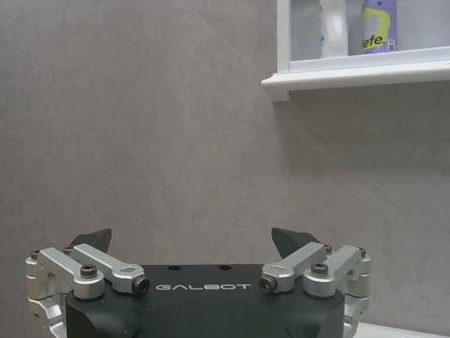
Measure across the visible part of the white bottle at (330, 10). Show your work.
True size ≈ 3.4 cm
Edge pixels: (321, 11), (345, 10)
Size in the image = √((345 - 321)² + (11 - 10)²) = 24 px
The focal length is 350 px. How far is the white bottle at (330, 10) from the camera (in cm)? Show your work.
Distance from the camera = focal length · true size / size in the image = 350 · 3.4 / 24 = 49.6 cm
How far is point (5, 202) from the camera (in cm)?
85.0
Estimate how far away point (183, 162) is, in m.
0.672
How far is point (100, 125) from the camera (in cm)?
74.6
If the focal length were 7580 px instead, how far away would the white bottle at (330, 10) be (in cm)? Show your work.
Distance from the camera = focal length · true size / size in the image = 7580 · 3.4 / 24 = 1073.8 cm
